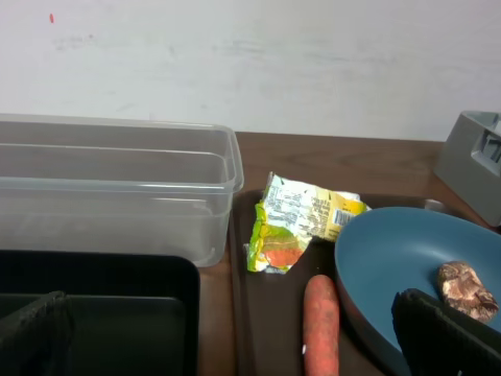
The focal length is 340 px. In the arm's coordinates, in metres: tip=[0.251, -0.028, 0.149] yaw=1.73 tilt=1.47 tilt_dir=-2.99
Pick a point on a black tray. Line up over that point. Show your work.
Black tray: at (134, 292)
Spot straight below the gripper: below the image
Error right in the image ≈ -0.069 m
Error up in the image ≈ 0.135 m
Image right, in the arm's axes = (cos(yaw), sin(yaw)) = (cos(1.73), sin(1.73)) = (-0.159, 0.987)
Image up, in the arm's axes = (-sin(yaw), cos(yaw)) = (-0.987, -0.159)
Move = error right × image right + error up × image up = -0.069 × (-0.159, 0.987) + 0.135 × (-0.987, -0.159) = (-0.122, -0.090) m
Target = tip + move = (0.251, -0.028) + (-0.122, -0.090) = (0.129, -0.118) m
Distance to move = √((-0.122)² + (-0.090)²) = 0.152 m
Already lined up (within 0.02 m)? 0.152 ≥ 0.02, so no
